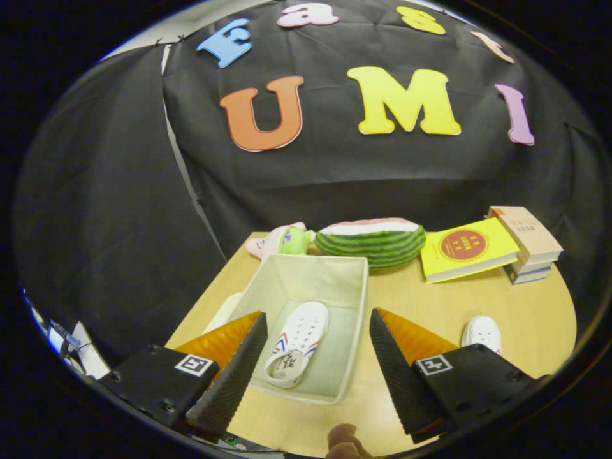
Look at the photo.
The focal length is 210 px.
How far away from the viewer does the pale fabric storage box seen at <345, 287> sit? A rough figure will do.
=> Approximately 15 inches.
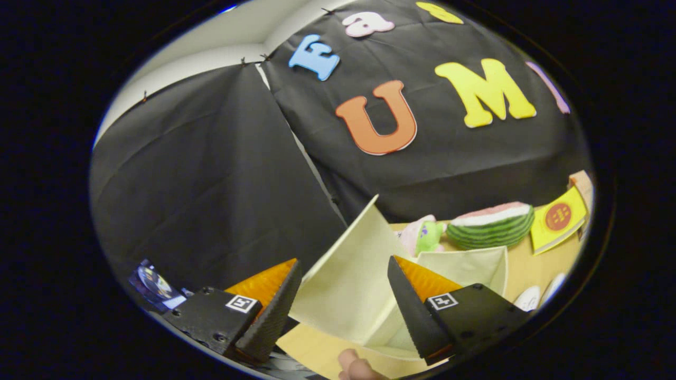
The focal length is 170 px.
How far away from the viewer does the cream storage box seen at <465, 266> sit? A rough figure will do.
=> Approximately 10 inches.
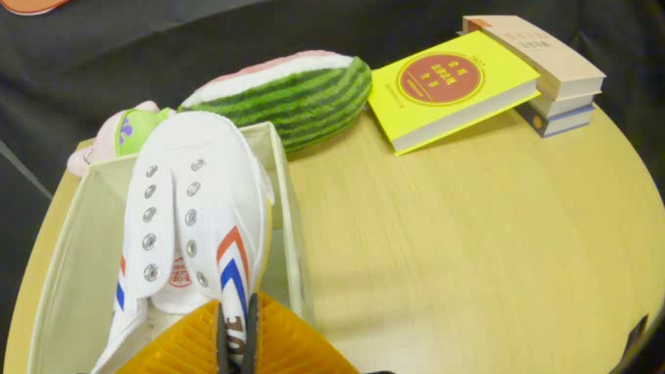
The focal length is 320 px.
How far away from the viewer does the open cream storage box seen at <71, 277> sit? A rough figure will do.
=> Approximately 7 inches.
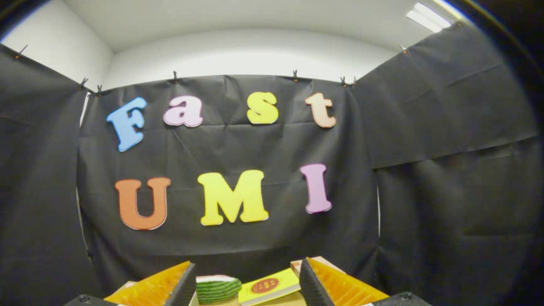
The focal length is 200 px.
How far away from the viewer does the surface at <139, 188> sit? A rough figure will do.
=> Approximately 36 inches.
